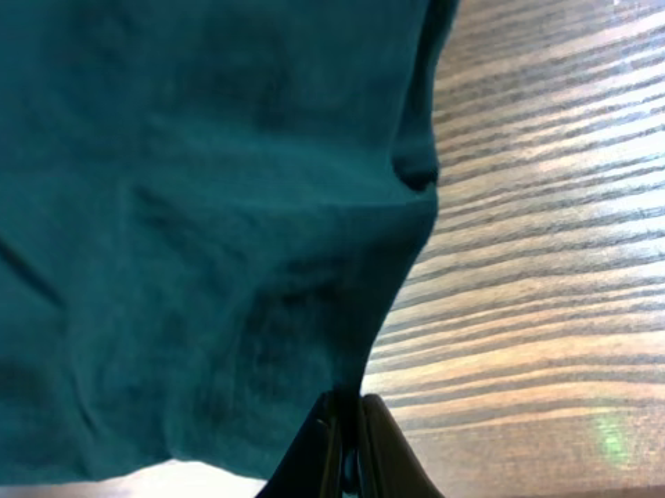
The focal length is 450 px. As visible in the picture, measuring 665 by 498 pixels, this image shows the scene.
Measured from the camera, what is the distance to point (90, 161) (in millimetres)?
153

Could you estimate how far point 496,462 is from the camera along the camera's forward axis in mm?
210

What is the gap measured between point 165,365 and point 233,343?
0.040 meters

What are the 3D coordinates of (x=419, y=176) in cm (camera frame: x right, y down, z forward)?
(2.6, -2.2, 13.3)

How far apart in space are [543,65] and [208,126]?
0.312 ft

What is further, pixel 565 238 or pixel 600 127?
pixel 565 238

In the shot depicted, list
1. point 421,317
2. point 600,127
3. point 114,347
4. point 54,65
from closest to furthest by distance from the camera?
point 600,127
point 54,65
point 421,317
point 114,347

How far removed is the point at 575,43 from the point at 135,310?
0.586ft

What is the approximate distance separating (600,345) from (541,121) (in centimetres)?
9.1

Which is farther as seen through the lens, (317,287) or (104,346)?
(104,346)

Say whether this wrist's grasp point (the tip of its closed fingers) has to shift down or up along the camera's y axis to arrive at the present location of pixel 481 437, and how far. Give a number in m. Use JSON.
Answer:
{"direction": "down", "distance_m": 0.052}

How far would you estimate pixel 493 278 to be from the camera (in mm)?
151

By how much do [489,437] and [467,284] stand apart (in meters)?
0.091

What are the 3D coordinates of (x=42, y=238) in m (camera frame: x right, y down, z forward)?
(-0.111, -0.004, 0.177)

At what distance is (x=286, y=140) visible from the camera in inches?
5.17

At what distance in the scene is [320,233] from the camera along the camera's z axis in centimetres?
14.7

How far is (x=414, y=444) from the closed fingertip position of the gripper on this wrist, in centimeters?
13.7

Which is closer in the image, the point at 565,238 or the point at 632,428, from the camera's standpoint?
the point at 565,238

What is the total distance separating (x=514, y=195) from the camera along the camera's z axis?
0.133m

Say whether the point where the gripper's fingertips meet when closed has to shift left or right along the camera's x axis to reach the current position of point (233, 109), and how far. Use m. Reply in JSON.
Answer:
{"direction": "left", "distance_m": 0.034}

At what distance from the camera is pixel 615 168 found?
12.3 cm

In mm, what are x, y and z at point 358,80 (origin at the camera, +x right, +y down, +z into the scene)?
(7, -45, 119)

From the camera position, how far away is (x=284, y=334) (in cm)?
17.0

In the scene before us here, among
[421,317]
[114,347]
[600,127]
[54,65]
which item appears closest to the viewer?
[600,127]

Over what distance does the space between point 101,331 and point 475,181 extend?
0.540 ft

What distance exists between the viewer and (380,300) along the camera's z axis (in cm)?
15.7

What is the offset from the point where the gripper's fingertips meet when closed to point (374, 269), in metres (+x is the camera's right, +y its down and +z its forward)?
(0.009, -0.028, 0.056)
